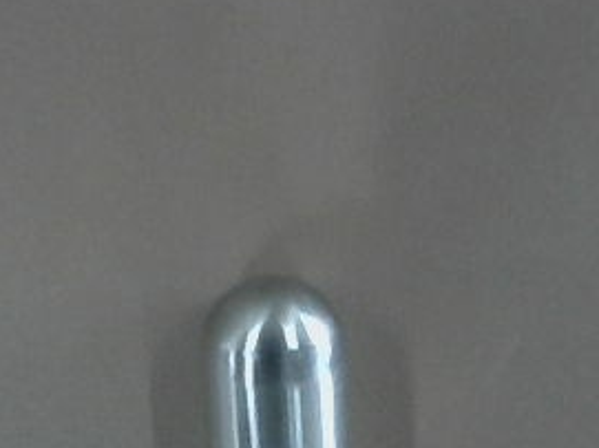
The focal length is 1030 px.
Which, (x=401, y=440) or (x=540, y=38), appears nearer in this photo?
(x=540, y=38)

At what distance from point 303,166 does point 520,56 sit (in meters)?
0.040

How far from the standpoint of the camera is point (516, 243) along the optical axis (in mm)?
184

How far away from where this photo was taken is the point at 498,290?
7.33 inches

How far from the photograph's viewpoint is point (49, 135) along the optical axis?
0.172 meters

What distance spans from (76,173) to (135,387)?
0.042m

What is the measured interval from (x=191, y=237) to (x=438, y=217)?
43 millimetres

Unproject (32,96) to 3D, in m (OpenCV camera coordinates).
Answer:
(-0.045, -0.022, 0.170)

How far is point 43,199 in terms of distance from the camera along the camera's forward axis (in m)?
0.176

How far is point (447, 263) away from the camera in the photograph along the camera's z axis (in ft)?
0.604

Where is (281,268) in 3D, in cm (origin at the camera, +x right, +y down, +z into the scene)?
(-0.3, 0.8, 18.2)

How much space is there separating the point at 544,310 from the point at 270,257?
0.050 m

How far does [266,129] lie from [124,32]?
2.9 cm

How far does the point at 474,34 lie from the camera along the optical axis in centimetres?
17.2

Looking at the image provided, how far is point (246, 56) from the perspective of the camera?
6.71 inches

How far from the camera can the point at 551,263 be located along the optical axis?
185 mm

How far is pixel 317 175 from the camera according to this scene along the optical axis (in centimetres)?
17.7

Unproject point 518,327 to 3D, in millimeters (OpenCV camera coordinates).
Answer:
(39, 19, 189)
